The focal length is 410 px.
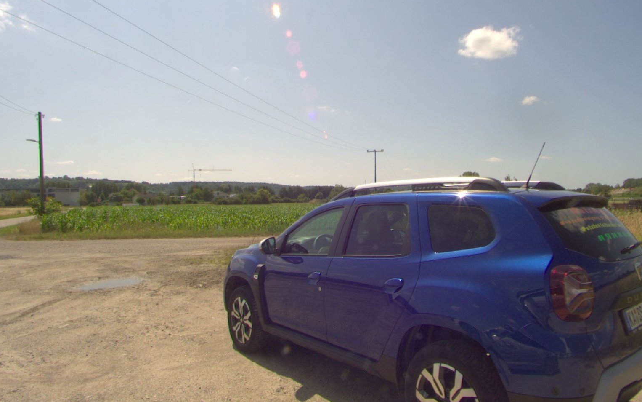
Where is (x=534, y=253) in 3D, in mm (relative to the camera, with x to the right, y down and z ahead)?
(1155, 271, 2161)

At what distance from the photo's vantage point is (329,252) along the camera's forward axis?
404cm

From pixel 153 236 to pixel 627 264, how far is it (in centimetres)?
1730

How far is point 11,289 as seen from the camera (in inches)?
304

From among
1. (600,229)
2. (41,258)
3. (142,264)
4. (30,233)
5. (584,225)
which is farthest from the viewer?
(30,233)

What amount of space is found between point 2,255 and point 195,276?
767 centimetres

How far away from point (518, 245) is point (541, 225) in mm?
160

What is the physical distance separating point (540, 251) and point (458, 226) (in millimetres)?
578

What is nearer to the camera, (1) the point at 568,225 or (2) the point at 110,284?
(1) the point at 568,225

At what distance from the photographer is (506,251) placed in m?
2.26

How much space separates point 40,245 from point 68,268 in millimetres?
6265

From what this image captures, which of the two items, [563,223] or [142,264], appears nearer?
[563,223]

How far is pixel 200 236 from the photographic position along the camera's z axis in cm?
1742

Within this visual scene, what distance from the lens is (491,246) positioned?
2314 millimetres

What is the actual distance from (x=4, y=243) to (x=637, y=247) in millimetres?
19092

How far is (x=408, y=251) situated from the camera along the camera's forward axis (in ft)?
9.12

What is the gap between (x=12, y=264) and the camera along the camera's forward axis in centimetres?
1082

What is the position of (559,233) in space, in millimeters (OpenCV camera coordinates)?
(1331, 176, 2215)

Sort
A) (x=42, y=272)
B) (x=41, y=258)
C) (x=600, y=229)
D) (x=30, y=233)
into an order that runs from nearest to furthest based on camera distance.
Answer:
(x=600, y=229)
(x=42, y=272)
(x=41, y=258)
(x=30, y=233)

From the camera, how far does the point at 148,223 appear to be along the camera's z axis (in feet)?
69.4

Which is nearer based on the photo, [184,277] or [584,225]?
[584,225]

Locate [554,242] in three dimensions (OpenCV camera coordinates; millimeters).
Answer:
(1243, 212, 2121)

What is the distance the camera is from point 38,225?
883 inches
